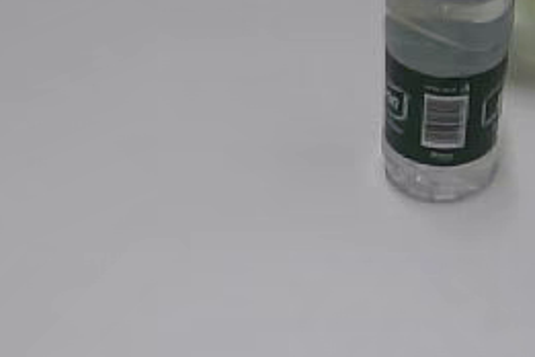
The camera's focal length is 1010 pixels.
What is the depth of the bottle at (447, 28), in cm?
45.2
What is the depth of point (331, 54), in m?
0.589
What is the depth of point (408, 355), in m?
0.439
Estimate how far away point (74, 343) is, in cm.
43.6
